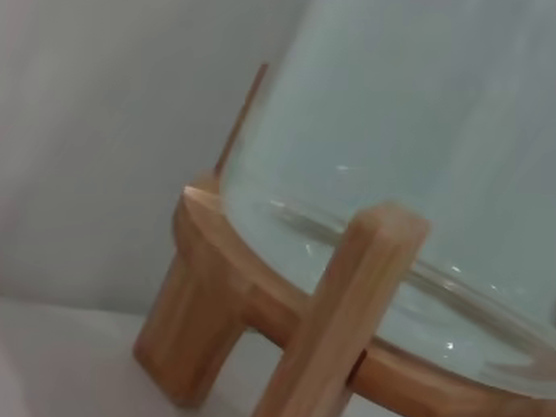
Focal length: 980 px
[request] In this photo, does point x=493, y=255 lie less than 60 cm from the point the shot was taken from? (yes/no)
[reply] Yes
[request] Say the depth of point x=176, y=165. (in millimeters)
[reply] About 427 mm
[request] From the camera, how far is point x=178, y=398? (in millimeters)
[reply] About 396 mm
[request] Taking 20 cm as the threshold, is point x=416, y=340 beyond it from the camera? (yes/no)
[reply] Yes
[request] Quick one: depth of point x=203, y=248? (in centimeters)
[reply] About 28.7 cm
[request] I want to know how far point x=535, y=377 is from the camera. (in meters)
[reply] About 0.289 m
